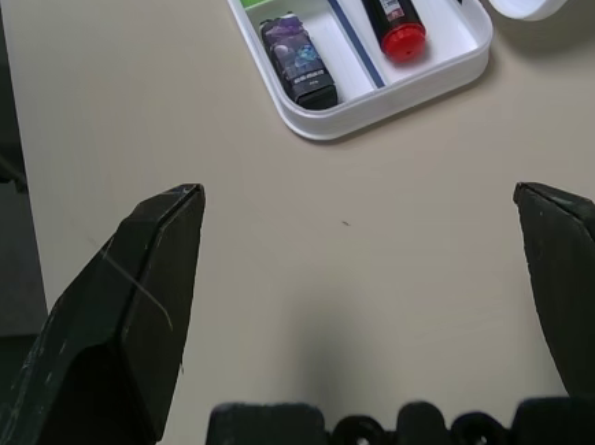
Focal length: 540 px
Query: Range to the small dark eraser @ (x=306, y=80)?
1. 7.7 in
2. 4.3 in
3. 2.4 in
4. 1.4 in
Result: 1
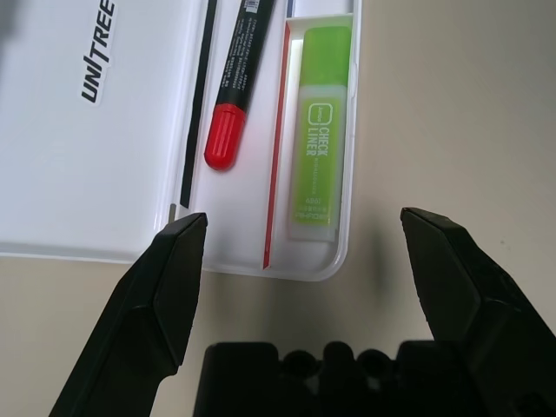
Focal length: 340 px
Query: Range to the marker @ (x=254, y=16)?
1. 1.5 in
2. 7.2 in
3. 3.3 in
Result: 2
